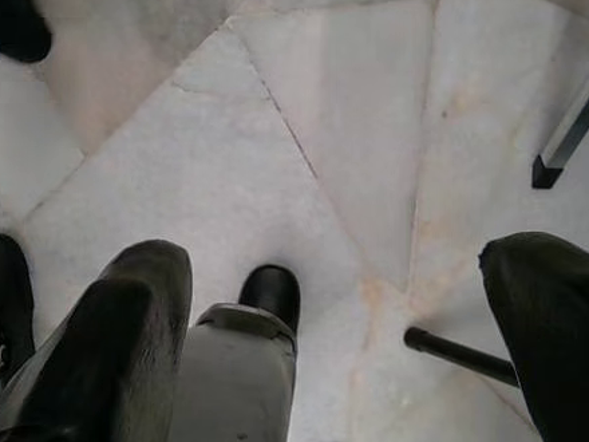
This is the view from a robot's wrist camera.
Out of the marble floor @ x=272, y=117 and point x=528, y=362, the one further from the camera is the marble floor @ x=272, y=117.
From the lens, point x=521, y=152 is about 61.4 centimetres away.
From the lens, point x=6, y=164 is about 59.8 centimetres away.
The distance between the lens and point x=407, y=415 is 62.9 centimetres.
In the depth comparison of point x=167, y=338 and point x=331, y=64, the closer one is point x=167, y=338.
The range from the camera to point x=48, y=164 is 60.0 centimetres.
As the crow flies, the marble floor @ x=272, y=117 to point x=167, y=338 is 54.1 centimetres.
